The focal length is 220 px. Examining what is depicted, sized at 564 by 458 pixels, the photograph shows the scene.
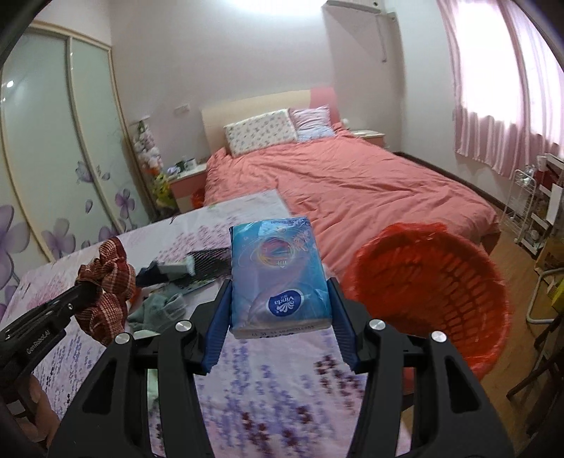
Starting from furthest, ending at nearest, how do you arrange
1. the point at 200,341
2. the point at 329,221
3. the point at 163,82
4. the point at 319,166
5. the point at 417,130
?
the point at 417,130 → the point at 163,82 → the point at 319,166 → the point at 329,221 → the point at 200,341

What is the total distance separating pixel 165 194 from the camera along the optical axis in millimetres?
2053

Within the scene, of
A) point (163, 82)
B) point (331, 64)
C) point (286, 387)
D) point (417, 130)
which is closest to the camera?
point (286, 387)

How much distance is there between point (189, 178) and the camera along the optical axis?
1888 millimetres

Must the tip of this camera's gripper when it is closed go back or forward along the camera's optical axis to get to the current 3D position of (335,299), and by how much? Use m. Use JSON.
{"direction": "back", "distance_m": 0.031}

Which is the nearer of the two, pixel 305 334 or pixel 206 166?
pixel 305 334

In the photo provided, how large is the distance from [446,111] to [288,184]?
2.202 m

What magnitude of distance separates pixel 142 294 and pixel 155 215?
2.321 metres

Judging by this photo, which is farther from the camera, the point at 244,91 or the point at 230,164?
the point at 244,91

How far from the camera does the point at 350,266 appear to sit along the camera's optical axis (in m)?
0.295

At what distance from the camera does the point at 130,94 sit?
1.550 meters

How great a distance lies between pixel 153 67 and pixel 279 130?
61.74 inches

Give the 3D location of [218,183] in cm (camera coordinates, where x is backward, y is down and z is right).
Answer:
(-141.6, -31.3, -43.8)

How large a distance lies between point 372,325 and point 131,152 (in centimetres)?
256.4

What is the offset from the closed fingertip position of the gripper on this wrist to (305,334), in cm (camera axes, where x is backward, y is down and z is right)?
(-8.6, 7.8, 2.4)

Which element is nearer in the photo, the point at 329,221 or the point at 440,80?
the point at 329,221

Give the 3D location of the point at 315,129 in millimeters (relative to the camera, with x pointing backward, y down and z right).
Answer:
(-2032, -1020, 340)

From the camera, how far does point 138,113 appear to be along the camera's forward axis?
1693 mm

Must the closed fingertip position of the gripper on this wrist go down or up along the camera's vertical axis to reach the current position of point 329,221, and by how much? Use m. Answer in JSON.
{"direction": "up", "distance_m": 0.067}

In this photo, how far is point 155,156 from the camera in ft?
6.130

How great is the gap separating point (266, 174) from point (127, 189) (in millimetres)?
1438

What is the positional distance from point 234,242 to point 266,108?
2242 mm

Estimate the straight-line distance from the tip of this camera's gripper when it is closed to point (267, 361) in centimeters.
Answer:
12.1

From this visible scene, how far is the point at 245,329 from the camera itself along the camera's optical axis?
9.7 cm

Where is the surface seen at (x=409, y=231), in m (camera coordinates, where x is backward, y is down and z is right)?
(-0.323, 0.003, 0.214)

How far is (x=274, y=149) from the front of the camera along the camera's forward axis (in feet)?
6.195

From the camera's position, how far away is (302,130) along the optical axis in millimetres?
2029
